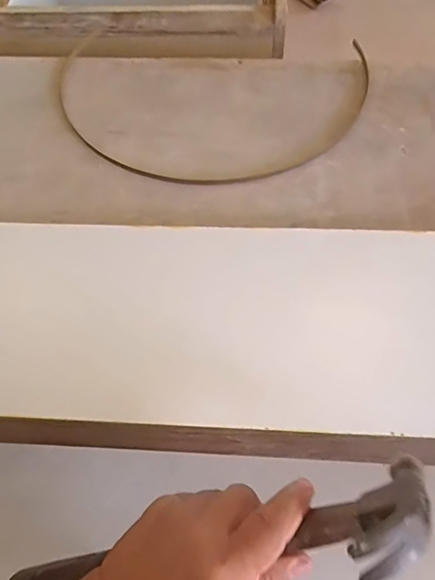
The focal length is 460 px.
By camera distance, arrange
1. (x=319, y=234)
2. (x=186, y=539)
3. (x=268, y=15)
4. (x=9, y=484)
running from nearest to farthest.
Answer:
(x=186, y=539) < (x=319, y=234) < (x=268, y=15) < (x=9, y=484)

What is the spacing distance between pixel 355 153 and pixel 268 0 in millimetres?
415

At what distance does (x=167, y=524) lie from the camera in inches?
11.12

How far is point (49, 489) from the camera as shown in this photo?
1354 millimetres

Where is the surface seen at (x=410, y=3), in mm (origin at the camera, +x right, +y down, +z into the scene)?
(459, -681, 1098)

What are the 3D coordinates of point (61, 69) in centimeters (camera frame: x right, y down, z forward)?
(-22.2, -31.4, 65.8)

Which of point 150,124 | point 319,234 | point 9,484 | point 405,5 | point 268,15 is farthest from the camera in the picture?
point 9,484

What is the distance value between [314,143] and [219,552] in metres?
0.471

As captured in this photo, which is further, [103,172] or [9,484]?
[9,484]

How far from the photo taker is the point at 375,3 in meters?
1.113

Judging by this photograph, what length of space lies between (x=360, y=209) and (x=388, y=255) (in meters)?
0.073

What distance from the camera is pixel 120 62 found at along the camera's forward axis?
0.673 metres

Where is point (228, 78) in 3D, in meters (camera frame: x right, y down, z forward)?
(0.015, -0.293, 0.640)

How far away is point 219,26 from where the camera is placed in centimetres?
75.7

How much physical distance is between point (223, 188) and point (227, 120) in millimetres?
114

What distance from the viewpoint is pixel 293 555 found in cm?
27.8

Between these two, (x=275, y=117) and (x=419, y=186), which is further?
(x=275, y=117)

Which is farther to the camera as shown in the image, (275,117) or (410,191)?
(275,117)

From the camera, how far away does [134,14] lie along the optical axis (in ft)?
2.573

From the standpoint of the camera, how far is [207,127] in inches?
23.37

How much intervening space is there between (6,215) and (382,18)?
104.0cm

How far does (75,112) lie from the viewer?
1.982 ft

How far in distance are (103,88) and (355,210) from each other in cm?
38.0
